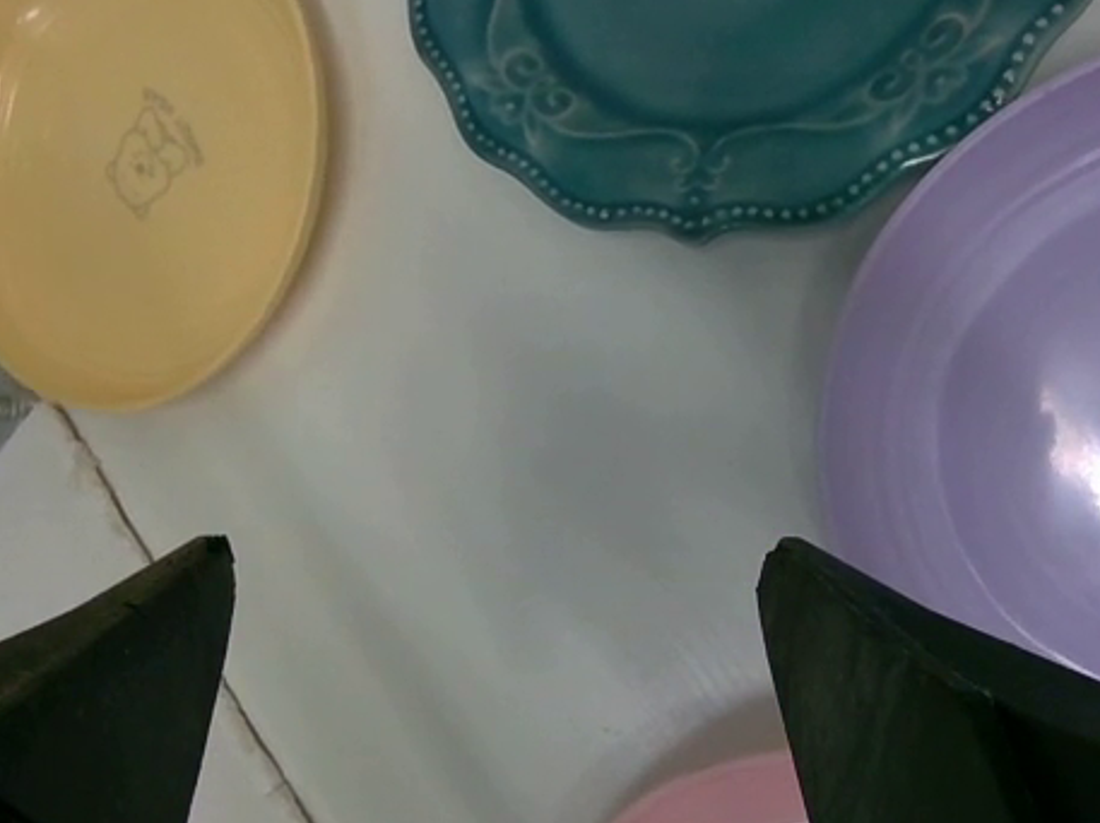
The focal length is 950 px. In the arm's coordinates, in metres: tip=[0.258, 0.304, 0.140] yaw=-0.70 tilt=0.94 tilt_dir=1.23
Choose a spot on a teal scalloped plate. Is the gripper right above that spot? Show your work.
Teal scalloped plate: at (701, 34)
Going straight down, the gripper lands at: (720, 489)
Gap right in the image ≈ -0.002 m
Gap up in the image ≈ 0.134 m
Image right, in the arm's axes = (cos(yaw), sin(yaw)) = (cos(-0.70), sin(-0.70)) = (0.765, -0.644)
Image up, in the arm's axes = (-sin(yaw), cos(yaw)) = (0.644, 0.765)
Move = gap right · image right + gap up · image up = -0.002 · (0.765, -0.644) + 0.134 · (0.644, 0.765) = (0.085, 0.104) m
New position = tip + move = (0.258, 0.304) + (0.085, 0.104) = (0.343, 0.408) m
Length of the move = √(0.085² + 0.104²) = 0.134 m
Lined up (within 0.02 m)? 0.134 ≥ 0.02, so no
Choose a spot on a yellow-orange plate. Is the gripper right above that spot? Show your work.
Yellow-orange plate: at (128, 143)
Going straight down, the gripper lands at: (720, 489)
Gap right in the image ≈ -0.231 m
Gap up in the image ≈ 0.133 m
Image right, in the arm's axes = (cos(yaw), sin(yaw)) = (cos(-0.70), sin(-0.70)) = (0.765, -0.644)
Image up, in the arm's axes = (-sin(yaw), cos(yaw)) = (0.644, 0.765)
Move = gap right · image right + gap up · image up = -0.231 · (0.765, -0.644) + 0.133 · (0.644, 0.765) = (-0.091, 0.251) m
New position = tip + move = (0.258, 0.304) + (-0.091, 0.251) = (0.167, 0.555) m
Length of the move = √((-0.091)² + 0.251²) = 0.267 m
Lined up (within 0.02 m)? 0.267 ≥ 0.02, so no
